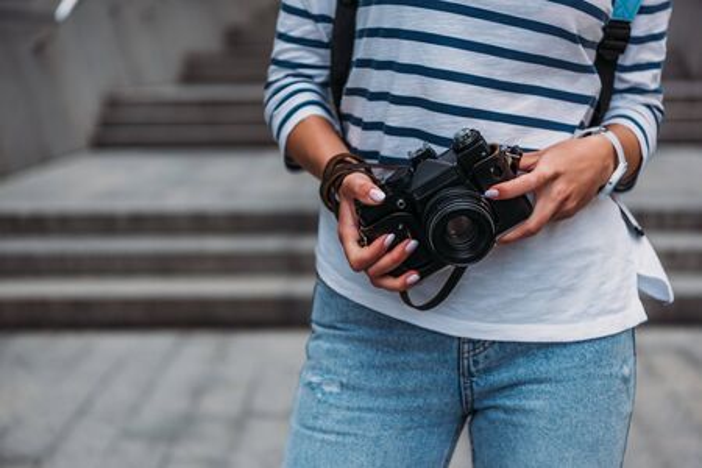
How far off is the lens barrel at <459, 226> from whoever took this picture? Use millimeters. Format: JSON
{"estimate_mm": 944}
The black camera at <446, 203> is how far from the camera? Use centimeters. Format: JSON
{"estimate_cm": 93.7}
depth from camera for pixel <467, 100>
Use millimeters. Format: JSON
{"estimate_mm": 986}
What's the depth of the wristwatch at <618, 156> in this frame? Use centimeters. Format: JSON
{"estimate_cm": 100.5}
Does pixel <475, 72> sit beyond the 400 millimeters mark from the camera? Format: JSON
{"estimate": true}
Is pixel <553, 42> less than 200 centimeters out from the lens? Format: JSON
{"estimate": true}
